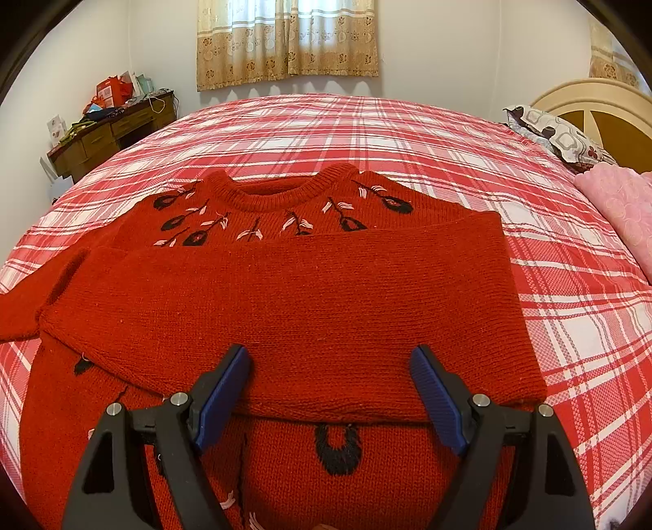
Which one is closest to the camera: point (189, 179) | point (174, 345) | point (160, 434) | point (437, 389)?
point (160, 434)

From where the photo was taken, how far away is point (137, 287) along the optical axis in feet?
0.468

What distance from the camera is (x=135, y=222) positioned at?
201 millimetres

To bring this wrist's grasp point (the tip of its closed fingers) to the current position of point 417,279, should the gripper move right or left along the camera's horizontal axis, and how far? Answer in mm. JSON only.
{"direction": "right", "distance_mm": 52}

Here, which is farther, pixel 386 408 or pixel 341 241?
pixel 341 241

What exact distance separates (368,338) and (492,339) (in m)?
0.068

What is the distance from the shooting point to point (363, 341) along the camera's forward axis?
4.66 inches

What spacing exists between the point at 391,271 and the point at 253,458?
125 mm

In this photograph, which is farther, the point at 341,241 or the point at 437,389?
the point at 341,241

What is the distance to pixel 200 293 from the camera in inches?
5.52

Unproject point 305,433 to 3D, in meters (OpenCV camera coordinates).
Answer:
(-0.010, 0.063, 0.090)

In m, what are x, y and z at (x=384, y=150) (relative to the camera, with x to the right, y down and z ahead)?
(0.079, -0.184, 0.315)

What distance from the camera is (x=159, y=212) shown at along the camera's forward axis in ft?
0.707

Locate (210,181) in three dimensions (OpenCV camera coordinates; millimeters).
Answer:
(-128, -107, 233)

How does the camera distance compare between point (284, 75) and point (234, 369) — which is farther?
point (284, 75)

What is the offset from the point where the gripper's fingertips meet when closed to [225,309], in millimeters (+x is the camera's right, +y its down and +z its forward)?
(-59, -20, 3)

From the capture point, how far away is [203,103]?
161.6 centimetres

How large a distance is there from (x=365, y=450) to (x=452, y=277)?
0.109 metres

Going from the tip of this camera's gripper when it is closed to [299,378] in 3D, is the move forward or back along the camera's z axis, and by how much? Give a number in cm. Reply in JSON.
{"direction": "back", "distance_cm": 2.3}

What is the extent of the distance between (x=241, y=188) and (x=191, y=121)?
75.2cm

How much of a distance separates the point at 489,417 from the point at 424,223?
156 mm

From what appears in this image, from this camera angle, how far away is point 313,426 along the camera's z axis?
0.302ft

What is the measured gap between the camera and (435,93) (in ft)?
4.606

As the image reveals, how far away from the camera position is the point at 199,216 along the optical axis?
8.17 inches

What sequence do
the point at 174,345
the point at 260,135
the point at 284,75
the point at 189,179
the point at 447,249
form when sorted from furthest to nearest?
1. the point at 284,75
2. the point at 260,135
3. the point at 189,179
4. the point at 447,249
5. the point at 174,345

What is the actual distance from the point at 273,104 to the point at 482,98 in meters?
1.754

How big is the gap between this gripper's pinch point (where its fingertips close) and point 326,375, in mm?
23
